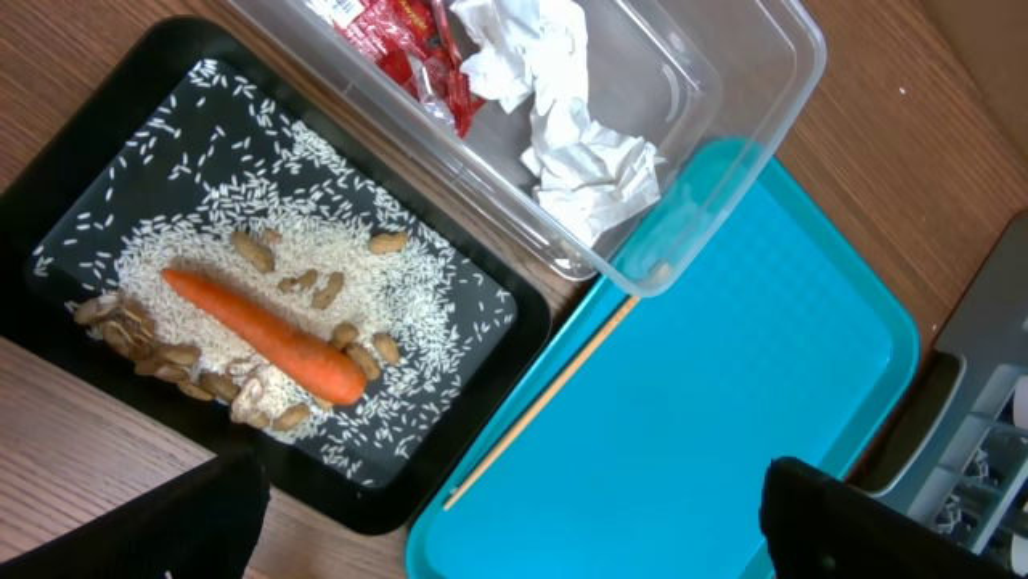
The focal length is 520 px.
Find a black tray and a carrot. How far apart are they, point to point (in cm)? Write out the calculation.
Black tray: pixel (183, 41), depth ≈ 28.1 cm
Carrot: pixel (315, 364), depth ≈ 30.7 cm
Gap across the image ≈ 19.0 cm
Depth gap = 30.7 - 28.1 = 2.6 cm
Total distance = √(gap across the image² + depth gap²) = √(19.0² + 2.6²) = 19.2 cm
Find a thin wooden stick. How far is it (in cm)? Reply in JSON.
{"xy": [548, 396], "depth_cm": 38.0}
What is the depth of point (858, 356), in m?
0.47
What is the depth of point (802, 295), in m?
0.44
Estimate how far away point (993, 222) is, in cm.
49.7
